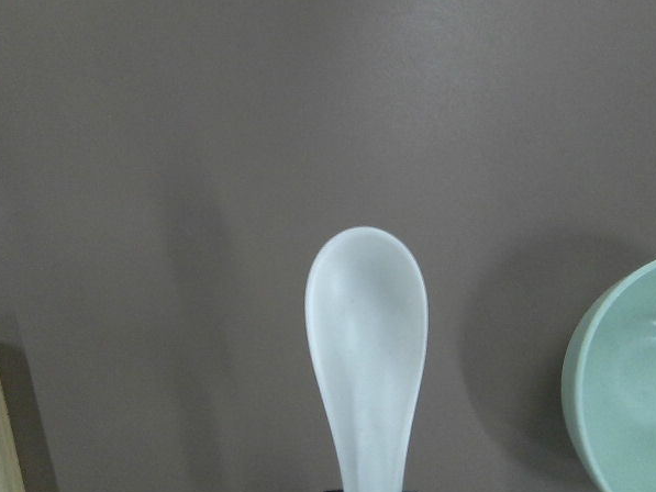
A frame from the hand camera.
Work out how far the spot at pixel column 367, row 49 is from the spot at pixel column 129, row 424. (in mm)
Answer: 245mm.
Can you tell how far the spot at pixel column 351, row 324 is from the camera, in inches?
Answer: 6.5in.
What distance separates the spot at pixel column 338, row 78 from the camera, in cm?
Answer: 29.7cm.
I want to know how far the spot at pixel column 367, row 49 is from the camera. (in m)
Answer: 0.300m.
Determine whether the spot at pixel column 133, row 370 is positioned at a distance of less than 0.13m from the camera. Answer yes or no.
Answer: No.
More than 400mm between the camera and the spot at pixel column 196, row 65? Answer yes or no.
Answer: No.
